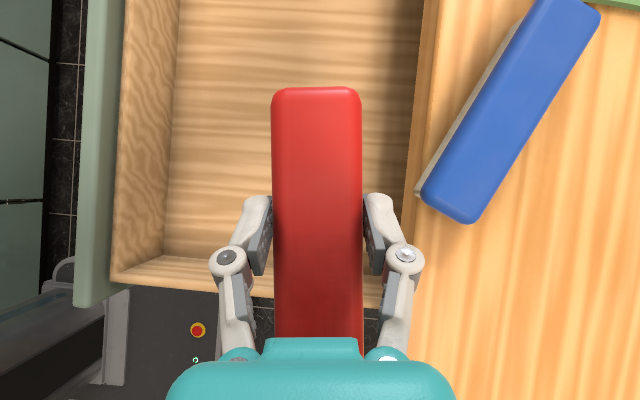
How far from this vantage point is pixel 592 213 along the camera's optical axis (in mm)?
199

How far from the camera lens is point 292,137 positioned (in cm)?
11.0

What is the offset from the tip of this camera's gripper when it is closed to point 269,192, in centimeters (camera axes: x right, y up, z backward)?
(-6.6, 1.9, -23.9)

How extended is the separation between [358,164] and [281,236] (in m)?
0.04

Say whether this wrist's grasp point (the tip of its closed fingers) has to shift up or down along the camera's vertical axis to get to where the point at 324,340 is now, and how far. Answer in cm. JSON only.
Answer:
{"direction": "down", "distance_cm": 2.3}

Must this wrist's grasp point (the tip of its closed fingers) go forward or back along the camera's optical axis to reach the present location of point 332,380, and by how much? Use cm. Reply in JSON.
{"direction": "back", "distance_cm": 6.8}

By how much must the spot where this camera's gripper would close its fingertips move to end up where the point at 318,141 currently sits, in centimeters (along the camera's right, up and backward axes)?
(0.0, 3.3, 1.0)

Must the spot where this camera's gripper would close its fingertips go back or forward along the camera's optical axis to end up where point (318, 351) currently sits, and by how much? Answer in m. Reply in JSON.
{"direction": "back", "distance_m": 0.060}

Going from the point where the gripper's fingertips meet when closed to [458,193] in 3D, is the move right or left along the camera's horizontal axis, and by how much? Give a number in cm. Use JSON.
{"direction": "right", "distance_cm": 8.5}

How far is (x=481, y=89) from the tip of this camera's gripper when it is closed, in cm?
13.8

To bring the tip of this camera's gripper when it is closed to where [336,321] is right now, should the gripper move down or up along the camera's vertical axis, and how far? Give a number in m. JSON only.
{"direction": "down", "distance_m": 0.042}

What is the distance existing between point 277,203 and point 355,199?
0.03m

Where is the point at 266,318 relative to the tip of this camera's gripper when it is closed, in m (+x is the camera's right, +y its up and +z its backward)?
(-0.223, -0.487, -1.011)

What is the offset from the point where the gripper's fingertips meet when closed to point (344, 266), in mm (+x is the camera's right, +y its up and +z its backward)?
(11, -19, 8)

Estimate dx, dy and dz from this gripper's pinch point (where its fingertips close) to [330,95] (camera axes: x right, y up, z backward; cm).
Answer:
(0.5, 5.1, 1.0)

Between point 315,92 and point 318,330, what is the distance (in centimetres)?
9.9

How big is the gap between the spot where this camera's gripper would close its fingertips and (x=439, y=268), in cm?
13.1

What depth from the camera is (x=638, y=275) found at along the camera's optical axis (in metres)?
0.20

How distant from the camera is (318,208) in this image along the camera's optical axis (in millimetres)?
111

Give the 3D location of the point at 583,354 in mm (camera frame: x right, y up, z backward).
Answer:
(199, -117, -204)
